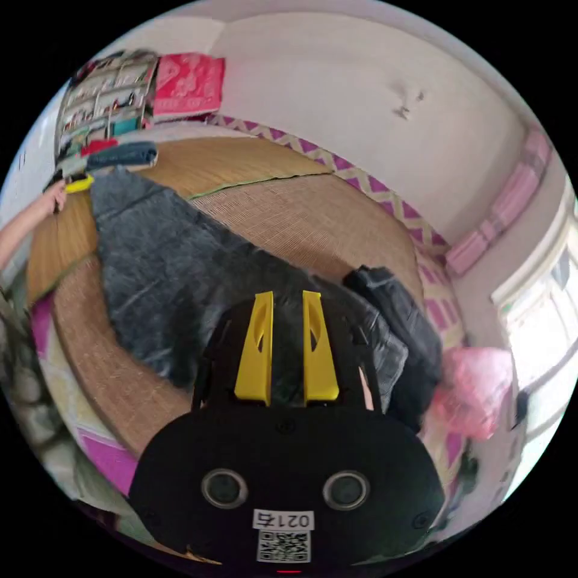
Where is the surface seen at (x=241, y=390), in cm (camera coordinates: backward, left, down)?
(-6.1, 2.0, 3.9)

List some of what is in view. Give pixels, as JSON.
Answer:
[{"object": "pink bag", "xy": [475, 385]}, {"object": "woven mat", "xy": [313, 222]}, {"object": "grey jeans", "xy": [180, 272]}]

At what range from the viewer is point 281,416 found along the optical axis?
0.05 m

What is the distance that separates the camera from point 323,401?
58mm

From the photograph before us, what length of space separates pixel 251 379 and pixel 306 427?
0.03 metres

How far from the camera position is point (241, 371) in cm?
6.7

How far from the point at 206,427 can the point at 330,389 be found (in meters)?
0.05

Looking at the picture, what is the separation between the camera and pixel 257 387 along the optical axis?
62 millimetres

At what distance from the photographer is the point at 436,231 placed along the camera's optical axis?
1.42 meters

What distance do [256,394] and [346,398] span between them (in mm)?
35

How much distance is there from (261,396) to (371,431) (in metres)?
0.04

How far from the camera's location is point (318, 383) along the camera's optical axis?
0.06 metres

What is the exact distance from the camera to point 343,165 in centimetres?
152.9

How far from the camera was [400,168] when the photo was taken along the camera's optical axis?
50.41 inches

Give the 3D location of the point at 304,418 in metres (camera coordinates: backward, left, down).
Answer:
(-0.046, -0.004, 0.041)
